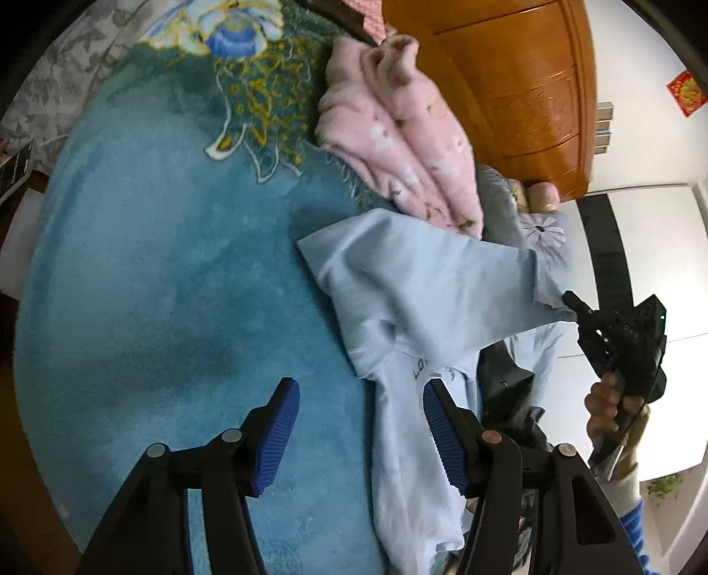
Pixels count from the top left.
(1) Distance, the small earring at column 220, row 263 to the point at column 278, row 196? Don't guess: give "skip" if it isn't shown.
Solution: skip
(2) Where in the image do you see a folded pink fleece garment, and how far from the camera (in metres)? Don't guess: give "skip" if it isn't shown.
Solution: column 398, row 133, 0.217 m
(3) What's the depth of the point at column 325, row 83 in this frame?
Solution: Approximately 0.219 m
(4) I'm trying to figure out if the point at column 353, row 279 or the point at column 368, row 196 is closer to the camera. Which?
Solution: The point at column 353, row 279
